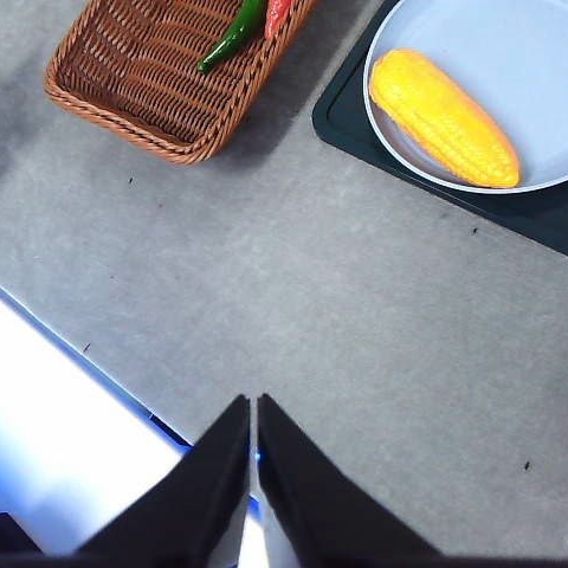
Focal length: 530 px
Can you tell how far the corn seen at 443,115 is from the camera? [inches]
=> 14.6
depth check: the plate seen at 549,83 vs the green vegetable seen at 232,33, which is farther
=> green vegetable
Can you estimate how long the corn seen at 443,115 is? [inches]
=> 5.3
Measure how far the plate seen at 549,83 and the corn seen at 443,115 are from each other. [inches]
=> 3.8
